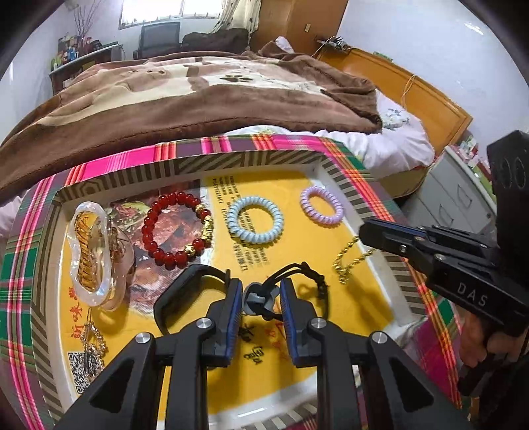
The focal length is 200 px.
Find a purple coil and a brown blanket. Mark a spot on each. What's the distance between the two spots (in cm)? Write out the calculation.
Purple coil: pixel (313, 214), depth: about 20.7 cm
Brown blanket: pixel (118, 106), depth: about 38.1 cm
Difference across the image: about 56.4 cm
Depth difference = 38.1 - 20.7 = 17.4 cm
Distance = sqrt(difference across the image^2 + depth difference^2) = sqrt(56.4^2 + 17.4^2) = 59.0 cm
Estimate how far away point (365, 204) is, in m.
0.197
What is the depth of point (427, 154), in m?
0.681
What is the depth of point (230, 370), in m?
0.116
